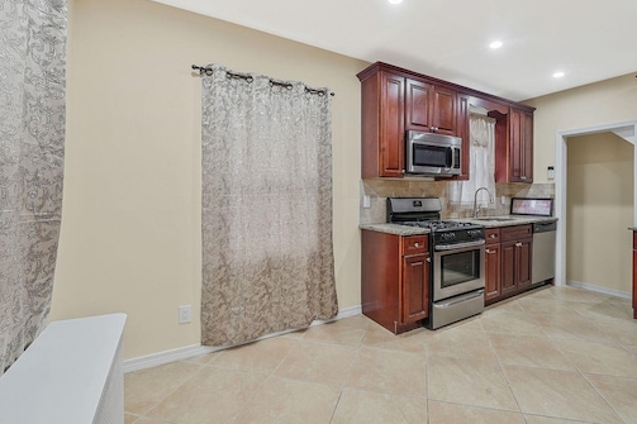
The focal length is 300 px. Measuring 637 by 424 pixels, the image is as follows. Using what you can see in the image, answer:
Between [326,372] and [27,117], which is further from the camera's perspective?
[326,372]

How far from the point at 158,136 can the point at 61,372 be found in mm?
1603

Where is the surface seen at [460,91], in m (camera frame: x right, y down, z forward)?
(1.68, -1.42, 3.24)

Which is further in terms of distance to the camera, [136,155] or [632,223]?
[632,223]

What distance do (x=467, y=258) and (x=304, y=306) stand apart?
1708 millimetres

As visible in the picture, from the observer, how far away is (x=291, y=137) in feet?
8.68

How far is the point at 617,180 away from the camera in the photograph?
11.1ft

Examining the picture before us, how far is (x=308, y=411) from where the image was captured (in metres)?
1.81

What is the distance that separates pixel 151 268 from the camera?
234cm

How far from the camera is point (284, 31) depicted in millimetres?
2489

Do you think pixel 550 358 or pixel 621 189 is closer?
pixel 550 358

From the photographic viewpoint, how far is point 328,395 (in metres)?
1.95

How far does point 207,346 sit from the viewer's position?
2.51m

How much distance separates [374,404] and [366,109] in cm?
251

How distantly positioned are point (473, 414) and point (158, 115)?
9.28ft

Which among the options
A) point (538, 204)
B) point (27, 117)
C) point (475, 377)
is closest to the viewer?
point (27, 117)

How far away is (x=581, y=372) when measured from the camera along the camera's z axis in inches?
76.8

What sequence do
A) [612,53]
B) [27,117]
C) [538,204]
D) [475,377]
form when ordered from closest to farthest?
[27,117]
[475,377]
[612,53]
[538,204]

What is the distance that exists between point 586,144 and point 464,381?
3.82 meters

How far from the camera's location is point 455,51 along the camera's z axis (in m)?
2.65

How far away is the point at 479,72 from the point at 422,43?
1.05 m

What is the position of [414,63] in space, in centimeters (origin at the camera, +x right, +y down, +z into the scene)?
(105, -159, 299)

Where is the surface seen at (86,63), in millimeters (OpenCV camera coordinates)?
(-1499, -986, 2085)
